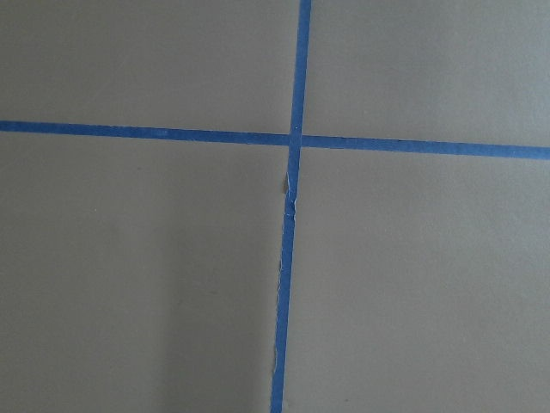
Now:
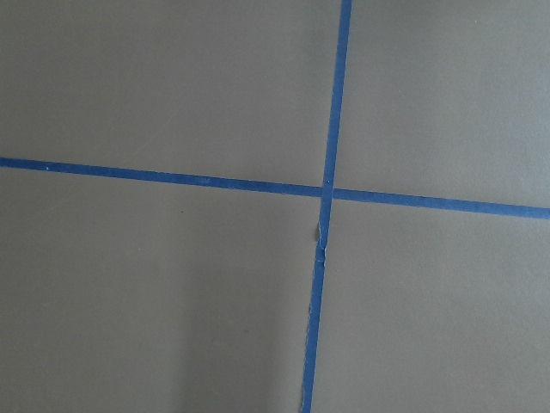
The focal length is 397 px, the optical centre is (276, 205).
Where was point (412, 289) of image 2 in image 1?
[389, 241]
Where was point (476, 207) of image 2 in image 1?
[458, 149]
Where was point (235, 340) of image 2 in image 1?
[202, 302]
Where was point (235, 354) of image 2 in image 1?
[203, 317]
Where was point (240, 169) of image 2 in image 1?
[199, 118]
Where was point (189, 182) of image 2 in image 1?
[145, 136]
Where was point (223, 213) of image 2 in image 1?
[184, 168]
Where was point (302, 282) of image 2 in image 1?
[271, 238]
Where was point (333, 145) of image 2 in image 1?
[300, 88]
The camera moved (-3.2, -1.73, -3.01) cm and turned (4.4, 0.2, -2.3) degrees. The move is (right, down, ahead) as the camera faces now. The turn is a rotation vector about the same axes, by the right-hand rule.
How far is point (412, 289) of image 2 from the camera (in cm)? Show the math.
Same point in image 1: (389, 241)
Lens distortion: small
Corrected for the turn = (389, 241) rotated by (-4.4, -0.2, 2.3) degrees = (387, 277)
Parallax in x = 387 - 412 = -25 px
Pixels from centre = 387 - 276 = 111 px
Depth = (focal length * move right - pixels from centre * move ahead) / parallax = (397 * (-3.2) - 111 * (-3.01)) / (-25) = (-1270.4 - (-334.11)) / (-25) = -936.29 / (-25) = 37.5 cm
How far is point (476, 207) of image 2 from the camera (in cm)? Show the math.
Same point in image 1: (458, 149)
Lens distortion: small
Corrected for the turn = (458, 149) rotated by (-4.4, -0.2, 2.3) degrees = (457, 187)
Parallax in y = 187 - 207 = -20 px
Pixels from centre = 187 - 205 = -18 px
Depth = (focal length * move down - pixels from centre * move ahead) / parallax = (397 * (-1.73) - (-18) * (-3.01)) / (-20) = (-686.81 - 54.18) / (-20) = -740.99 / (-20) = 37.0 cm
